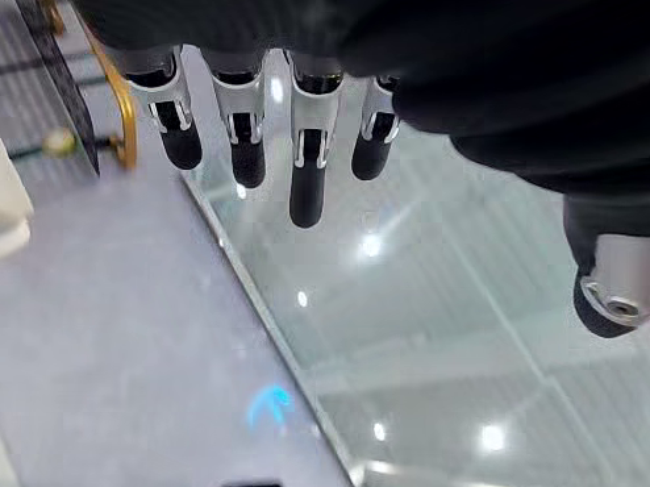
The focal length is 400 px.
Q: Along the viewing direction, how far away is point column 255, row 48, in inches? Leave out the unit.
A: 3.3
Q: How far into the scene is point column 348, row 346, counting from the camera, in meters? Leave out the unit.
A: 0.532
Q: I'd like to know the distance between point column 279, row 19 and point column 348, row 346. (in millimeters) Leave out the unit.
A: 496
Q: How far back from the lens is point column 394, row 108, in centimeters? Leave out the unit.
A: 7.5
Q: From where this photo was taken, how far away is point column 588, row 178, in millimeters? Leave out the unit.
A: 63
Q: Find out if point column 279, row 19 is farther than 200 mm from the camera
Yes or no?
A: no
